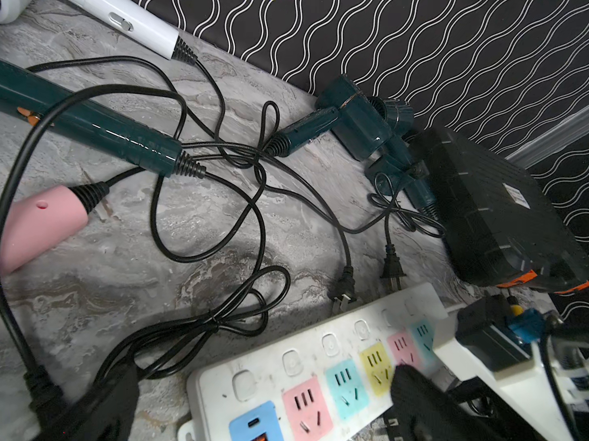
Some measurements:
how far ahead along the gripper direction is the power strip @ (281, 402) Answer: 55 mm
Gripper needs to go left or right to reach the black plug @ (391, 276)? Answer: Right
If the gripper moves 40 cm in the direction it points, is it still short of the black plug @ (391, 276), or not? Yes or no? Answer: No
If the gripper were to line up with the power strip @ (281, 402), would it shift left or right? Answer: Right
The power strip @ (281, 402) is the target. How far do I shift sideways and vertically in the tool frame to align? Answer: 11 mm to the right; 99 mm down
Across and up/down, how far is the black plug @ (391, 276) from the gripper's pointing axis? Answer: 155 mm to the right; 111 mm down
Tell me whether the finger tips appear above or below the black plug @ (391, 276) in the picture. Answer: Below
